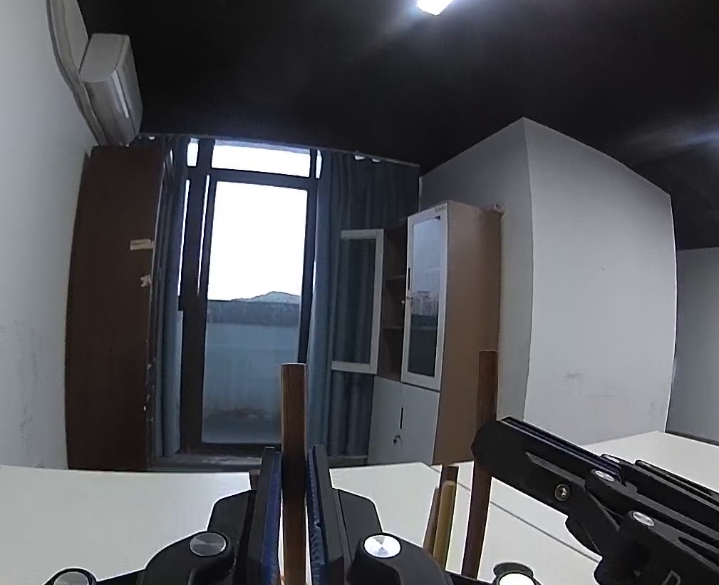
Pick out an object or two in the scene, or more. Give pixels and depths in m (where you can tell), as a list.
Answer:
- air conditioner (111, 85): 1.679 m
- upright brown wooden stick (293, 428): 0.110 m
- glass-fronted cupboard (435, 328)
- balcony door (257, 314): 3.291 m
- dark wooden cabinet (115, 314): 1.919 m

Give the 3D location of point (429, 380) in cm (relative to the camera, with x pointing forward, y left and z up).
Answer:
(244.0, -40.3, -48.8)

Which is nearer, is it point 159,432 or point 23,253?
point 23,253

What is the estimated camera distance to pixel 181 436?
2978mm

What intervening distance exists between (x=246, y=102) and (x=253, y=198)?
31.89 inches

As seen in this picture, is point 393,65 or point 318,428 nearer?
point 393,65

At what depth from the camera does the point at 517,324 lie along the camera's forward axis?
235.0 cm

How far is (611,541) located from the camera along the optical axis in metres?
0.075

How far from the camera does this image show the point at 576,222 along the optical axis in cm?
241.2

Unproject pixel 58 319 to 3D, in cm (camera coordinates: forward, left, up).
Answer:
(170.1, 139.1, -8.1)

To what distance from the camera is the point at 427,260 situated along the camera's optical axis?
102.64 inches

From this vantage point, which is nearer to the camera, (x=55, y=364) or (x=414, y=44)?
(x=55, y=364)

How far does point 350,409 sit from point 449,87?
2369mm

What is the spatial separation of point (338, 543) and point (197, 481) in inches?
30.30

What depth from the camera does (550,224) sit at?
92.14 inches

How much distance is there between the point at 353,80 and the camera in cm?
256.7

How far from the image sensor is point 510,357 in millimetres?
2378

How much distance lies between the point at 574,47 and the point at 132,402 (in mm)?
2975
